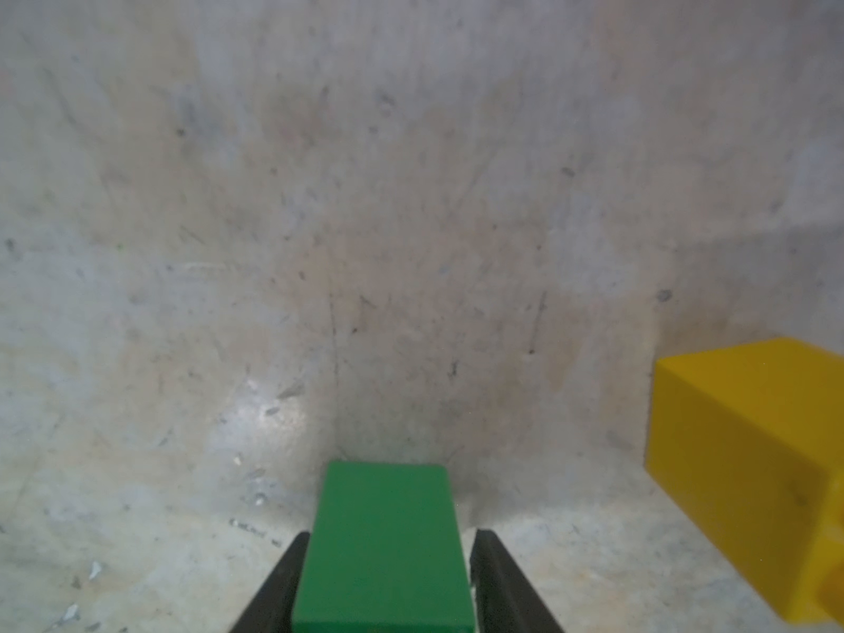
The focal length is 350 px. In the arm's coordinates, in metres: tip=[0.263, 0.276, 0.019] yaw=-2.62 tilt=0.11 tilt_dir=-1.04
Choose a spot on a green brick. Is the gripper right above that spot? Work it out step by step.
Green brick: pixel (382, 578)
Going straight down, the gripper lands at: (401, 520)
Error right in the image ≈ -0.004 m
Error up in the image ≈ 0.016 m (measured parallel to the ground, though from here the point appears below the landing spot)
Image right, in the arm's axes = (cos(yaw), sin(yaw)) = (cos(-2.62), sin(-2.62)) = (-0.867, -0.498)
Image up, in the arm's axes = (-sin(yaw), cos(yaw)) = (0.498, -0.867)
Move = error right × image right + error up × image up = -0.004 × (-0.867, -0.498) + 0.016 × (0.498, -0.867) = (0.011, -0.012) m
Goal = tip + move = (0.263, 0.276) + (0.011, -0.012) = (0.274, 0.264) m
Distance to move = √(0.011² + (-0.012)²) = 0.016 m
Lined up (within 0.02 m)? 0.016 < 0.02, so yes
